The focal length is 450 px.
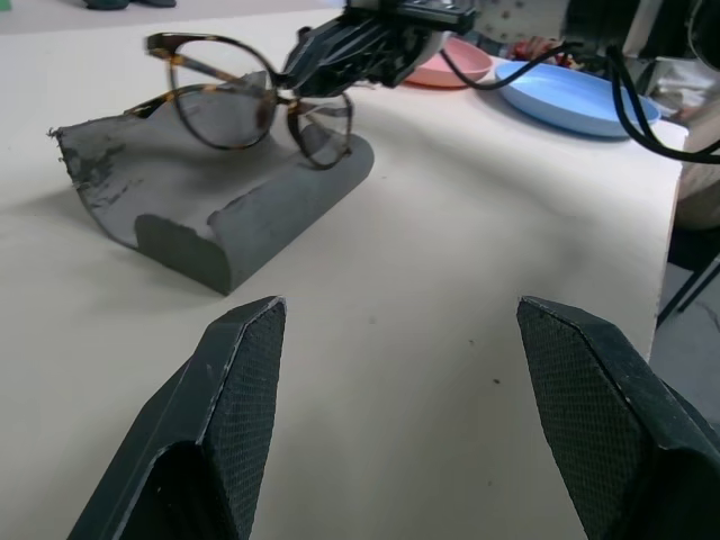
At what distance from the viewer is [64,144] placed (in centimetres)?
21.2

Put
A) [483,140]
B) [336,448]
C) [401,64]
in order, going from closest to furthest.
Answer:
1. [336,448]
2. [401,64]
3. [483,140]

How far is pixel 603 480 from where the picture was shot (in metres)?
0.068

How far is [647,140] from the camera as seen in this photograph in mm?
369

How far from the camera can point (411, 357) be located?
197 millimetres

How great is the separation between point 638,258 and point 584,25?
157 millimetres

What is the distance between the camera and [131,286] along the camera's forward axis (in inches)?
7.88

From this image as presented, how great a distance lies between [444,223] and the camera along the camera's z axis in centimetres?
28.8

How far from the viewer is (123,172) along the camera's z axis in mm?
229

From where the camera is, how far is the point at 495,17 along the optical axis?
0.300 m

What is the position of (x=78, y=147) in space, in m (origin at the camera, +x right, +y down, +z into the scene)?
(-0.137, -0.060, 0.215)

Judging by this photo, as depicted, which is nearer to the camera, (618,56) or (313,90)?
(313,90)

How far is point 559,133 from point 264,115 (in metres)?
0.358

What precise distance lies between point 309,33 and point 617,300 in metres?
0.227

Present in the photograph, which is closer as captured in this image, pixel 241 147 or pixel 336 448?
pixel 336 448

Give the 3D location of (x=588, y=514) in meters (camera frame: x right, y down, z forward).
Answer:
(0.037, 0.040, 0.072)

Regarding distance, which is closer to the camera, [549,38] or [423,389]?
[423,389]

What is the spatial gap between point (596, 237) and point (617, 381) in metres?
0.279

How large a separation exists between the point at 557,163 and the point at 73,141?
14.62 inches

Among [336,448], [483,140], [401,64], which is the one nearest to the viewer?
[336,448]

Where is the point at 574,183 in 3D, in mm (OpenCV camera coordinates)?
(181, -74, 376)

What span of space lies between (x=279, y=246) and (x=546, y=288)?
151mm

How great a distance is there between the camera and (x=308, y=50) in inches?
8.55
